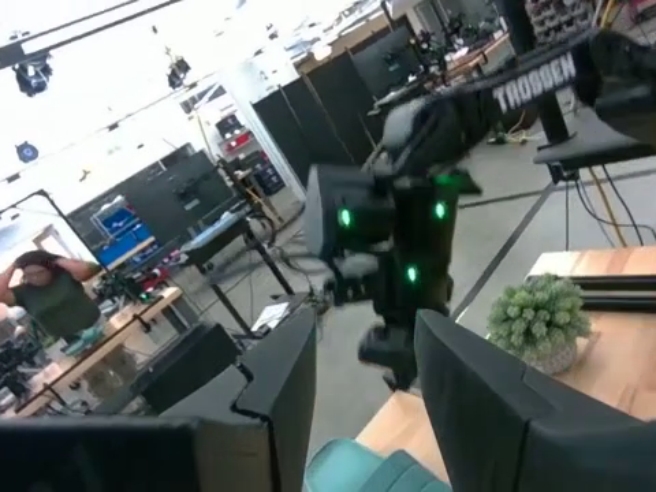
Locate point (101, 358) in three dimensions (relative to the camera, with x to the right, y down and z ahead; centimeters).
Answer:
(-137.4, 68.5, 265.8)

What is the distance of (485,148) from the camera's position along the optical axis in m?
4.701

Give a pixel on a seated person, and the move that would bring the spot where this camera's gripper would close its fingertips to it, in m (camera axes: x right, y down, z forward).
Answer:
[48, 290], offset (-1.864, 0.275, 2.792)

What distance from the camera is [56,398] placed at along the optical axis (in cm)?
255.2

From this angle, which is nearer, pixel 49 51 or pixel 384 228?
pixel 384 228

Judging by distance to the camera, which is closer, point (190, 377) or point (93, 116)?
point (190, 377)

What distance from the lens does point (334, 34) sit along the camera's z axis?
16.290 feet

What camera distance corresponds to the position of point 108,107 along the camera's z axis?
14.407 ft

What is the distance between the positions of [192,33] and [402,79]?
2.251 meters

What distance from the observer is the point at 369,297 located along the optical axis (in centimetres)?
40.3

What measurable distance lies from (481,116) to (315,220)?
6.37 inches

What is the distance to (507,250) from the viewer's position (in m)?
2.744

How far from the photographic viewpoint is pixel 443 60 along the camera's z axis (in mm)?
4807

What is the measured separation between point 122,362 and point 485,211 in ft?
9.111

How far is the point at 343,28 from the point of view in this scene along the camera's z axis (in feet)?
16.302

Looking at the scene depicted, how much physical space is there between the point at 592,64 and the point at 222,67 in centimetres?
492.6

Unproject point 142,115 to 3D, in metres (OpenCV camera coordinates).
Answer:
(-1.906, -1.342, 4.533)

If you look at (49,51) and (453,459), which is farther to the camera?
(49,51)
